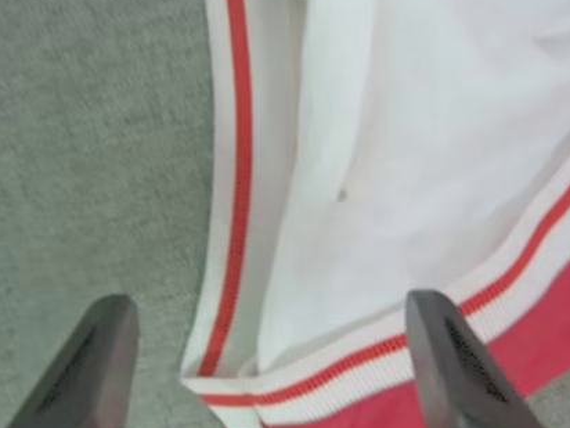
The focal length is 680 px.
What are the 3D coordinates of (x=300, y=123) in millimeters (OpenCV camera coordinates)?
(3, -17, 129)

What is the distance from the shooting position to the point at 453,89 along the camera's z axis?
0.131 meters

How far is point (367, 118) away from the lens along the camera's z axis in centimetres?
13.0

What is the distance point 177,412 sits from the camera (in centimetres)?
15.2

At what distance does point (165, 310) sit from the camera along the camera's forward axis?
0.478ft

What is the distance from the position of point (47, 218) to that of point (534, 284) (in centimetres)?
10.4

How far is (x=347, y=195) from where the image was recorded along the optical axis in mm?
135

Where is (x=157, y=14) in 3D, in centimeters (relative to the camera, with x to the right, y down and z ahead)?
(-2.6, -4.0, 13.3)

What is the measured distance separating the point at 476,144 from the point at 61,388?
0.093 metres

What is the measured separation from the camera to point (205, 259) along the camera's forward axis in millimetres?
144

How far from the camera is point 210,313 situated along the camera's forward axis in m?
0.147

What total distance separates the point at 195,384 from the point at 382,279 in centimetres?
4.7

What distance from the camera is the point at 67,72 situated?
133 mm

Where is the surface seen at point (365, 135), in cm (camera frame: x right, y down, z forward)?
(1.5, -1.5, 13.1)

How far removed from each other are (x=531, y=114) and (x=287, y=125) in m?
0.051

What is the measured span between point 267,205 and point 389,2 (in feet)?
0.158

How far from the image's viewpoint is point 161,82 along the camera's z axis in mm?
135
